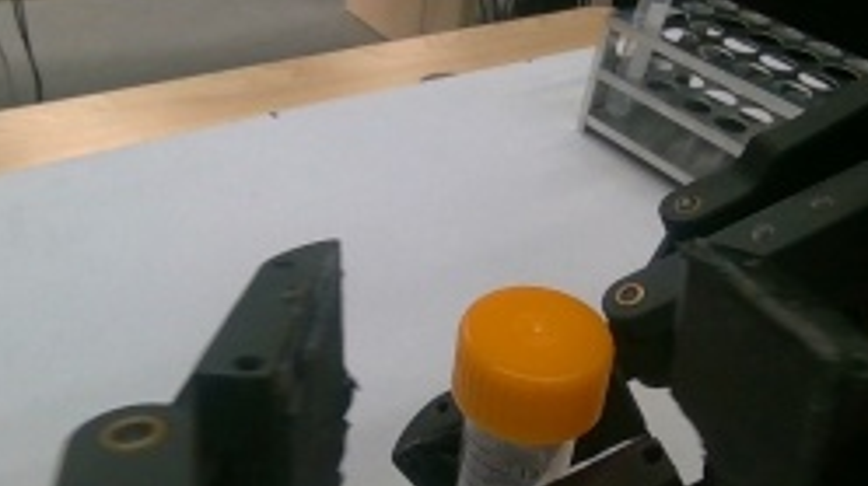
To fit around the orange cap near 533,351, the fingers should spread 2.0 cm.
From where the picture was taken, the orange cap near 533,351 is about 9.8 cm away.
